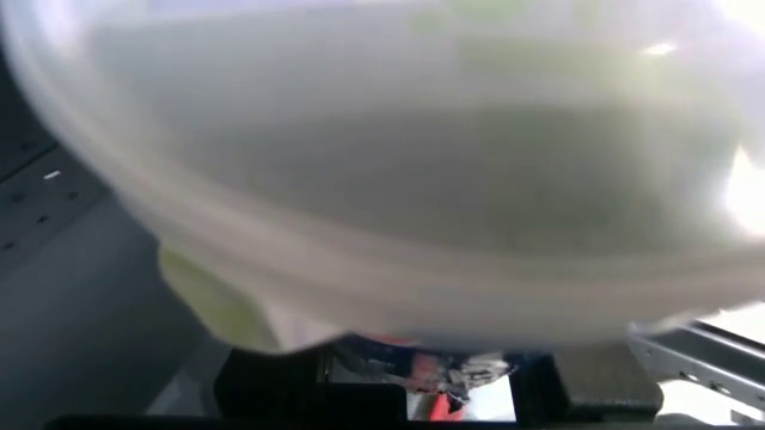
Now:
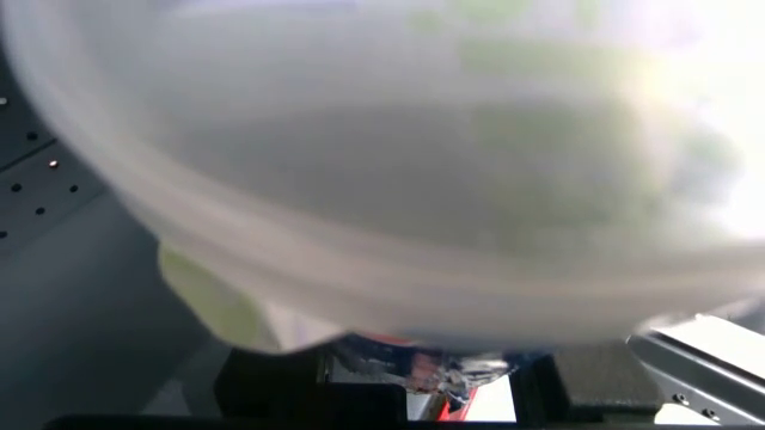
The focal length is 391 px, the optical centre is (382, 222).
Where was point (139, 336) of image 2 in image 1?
[91, 382]
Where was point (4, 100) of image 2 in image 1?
out of view
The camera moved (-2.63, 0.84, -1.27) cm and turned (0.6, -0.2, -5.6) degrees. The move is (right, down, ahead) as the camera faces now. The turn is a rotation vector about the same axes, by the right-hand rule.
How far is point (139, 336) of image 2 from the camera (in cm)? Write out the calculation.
In image 1: (91, 382)
Lens distortion: small
Without the rotation = (91, 382) rotated by (-0.6, 0.2, 5.6) degrees = (78, 357)
Disparity in x = 78 - 139 = -61 px
Pixels from centre = 78 - 382 = -304 px
Depth = (focal length * move right - pixels from centre * move ahead) / disparity = (391 * (-2.63) - (-304) * (-1.27)) / (-61) = (-1028.33 - 386.08) / (-61) = -1414.41 / (-61) = 23.2 cm
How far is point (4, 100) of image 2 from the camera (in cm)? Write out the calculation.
In image 1: out of view, so can't triangulate
Estimated depth ≈ 21.5 cm
